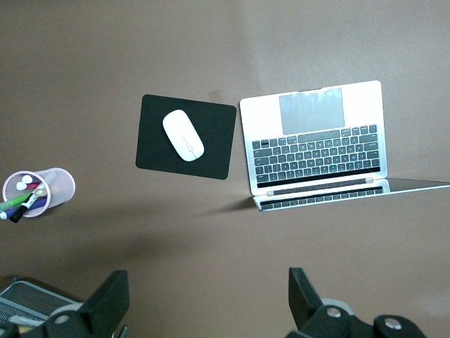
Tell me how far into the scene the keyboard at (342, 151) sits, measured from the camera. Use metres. 0.590 metres
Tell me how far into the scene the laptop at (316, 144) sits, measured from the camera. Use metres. 0.589 metres
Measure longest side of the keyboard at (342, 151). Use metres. 0.272 metres
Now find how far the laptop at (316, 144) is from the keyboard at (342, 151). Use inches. 2.3 inches
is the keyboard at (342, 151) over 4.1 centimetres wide Yes
